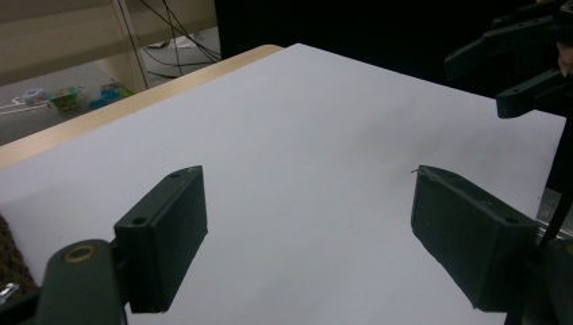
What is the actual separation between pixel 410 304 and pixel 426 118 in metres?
0.29

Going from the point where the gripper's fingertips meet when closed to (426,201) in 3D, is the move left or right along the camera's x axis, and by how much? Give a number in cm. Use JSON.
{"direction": "right", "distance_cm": 3.4}

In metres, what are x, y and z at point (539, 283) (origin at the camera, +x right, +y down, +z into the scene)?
(0.052, 0.025, 0.060)

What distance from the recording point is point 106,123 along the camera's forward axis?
1.477ft

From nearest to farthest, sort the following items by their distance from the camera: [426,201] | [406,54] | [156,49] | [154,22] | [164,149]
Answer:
[426,201]
[164,149]
[406,54]
[154,22]
[156,49]

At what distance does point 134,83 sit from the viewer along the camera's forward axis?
1.64 meters

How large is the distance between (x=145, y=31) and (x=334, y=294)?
64.67 inches

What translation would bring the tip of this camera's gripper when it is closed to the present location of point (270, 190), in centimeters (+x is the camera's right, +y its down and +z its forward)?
(-2.7, 2.3, 21.0)

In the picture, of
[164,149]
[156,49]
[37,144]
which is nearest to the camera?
[164,149]

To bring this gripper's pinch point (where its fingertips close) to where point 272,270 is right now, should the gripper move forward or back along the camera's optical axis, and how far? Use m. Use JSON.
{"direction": "forward", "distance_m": 0.139}

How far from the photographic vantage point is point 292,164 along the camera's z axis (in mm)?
355

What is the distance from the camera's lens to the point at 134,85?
166.5 centimetres

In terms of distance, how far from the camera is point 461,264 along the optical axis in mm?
77

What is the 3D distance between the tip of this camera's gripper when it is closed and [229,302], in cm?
16.6

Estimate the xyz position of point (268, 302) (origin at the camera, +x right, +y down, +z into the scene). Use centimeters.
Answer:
(-1.4, 11.1, 23.2)

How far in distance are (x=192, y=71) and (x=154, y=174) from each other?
1.76 metres

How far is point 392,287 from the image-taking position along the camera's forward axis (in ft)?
0.79

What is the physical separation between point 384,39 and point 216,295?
93.5 centimetres

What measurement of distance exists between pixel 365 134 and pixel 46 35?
4.788 feet

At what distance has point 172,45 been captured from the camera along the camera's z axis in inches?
86.85

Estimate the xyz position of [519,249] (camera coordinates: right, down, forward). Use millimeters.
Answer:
(52, 19, 65)

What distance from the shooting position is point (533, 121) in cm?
43.3

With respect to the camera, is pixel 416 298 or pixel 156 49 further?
pixel 156 49

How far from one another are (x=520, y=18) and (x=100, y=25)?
5.192 ft

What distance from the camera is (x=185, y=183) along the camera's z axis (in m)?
0.09

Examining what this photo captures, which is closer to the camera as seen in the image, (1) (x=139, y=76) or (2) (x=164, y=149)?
(2) (x=164, y=149)

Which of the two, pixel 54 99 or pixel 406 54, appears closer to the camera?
pixel 406 54
